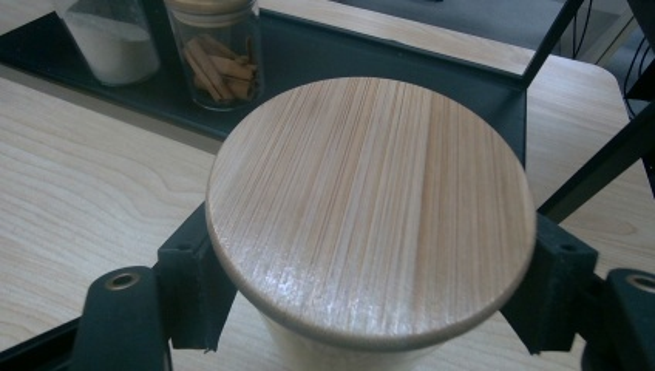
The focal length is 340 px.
How far back from the lens is the bamboo-lidded jar at [371, 209]?
Options: 0.8 inches | 2.7 inches | 1.4 inches
Answer:
2.7 inches
Give the 3D distance separating the surface at [475, 189] and the surface at [513, 19].
Options: 138.7 inches | 222.1 inches | 355.7 inches | 86.6 inches
Answer:
86.6 inches
Estimate the camera's range to the surface at [475, 189].
Options: 5.3 inches | 2.9 inches | 0.9 inches | 1.6 inches
Answer:
2.9 inches
So how far away from us is the surface at [356, 65] in this picture?
Options: 5.4 inches | 19.6 inches | 8.3 inches | 12.8 inches
Answer:
12.8 inches
What depth does the camera see the surface at [108, 130] at?
Options: 4.1 inches | 6.5 inches | 10.5 inches | 16.8 inches
Answer:
10.5 inches
Of the surface at [513, 19] and the surface at [252, 243], is the latter farther from the camera?
Options: No | Yes
Answer:
No
